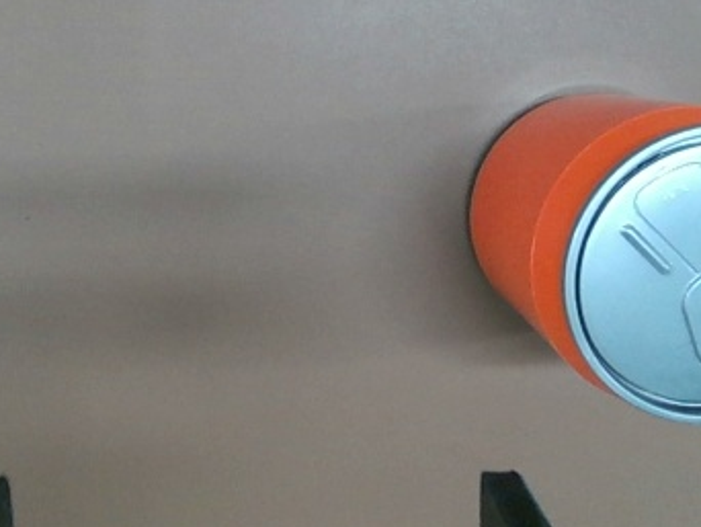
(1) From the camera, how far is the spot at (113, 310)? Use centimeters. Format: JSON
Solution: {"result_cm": 63.5}
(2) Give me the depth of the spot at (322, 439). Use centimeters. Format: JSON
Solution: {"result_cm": 67.4}
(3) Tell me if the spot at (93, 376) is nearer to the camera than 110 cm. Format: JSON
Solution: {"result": true}
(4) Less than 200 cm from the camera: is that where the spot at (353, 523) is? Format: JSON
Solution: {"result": true}
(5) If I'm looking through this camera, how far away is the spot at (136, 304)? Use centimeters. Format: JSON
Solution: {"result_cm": 63.4}
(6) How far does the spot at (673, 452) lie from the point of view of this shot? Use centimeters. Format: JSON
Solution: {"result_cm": 69.2}
